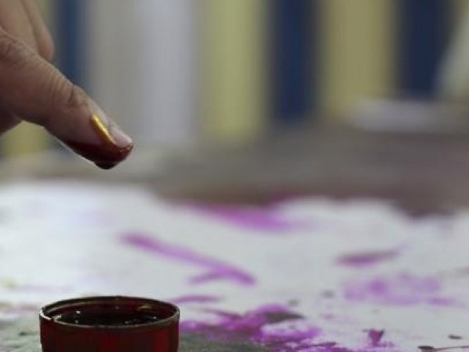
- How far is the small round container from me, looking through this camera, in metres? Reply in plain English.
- Around 0.389 metres.
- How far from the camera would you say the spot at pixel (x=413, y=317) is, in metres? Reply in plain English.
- Roughly 0.465 metres from the viewpoint.
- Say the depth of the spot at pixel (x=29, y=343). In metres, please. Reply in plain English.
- Maybe 0.432 metres.
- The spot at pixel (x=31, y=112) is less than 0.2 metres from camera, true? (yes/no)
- No
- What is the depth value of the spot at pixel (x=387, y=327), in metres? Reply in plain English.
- I'd estimate 0.452 metres.
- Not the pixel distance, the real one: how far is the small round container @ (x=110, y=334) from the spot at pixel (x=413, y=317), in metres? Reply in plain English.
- Estimated: 0.118 metres.
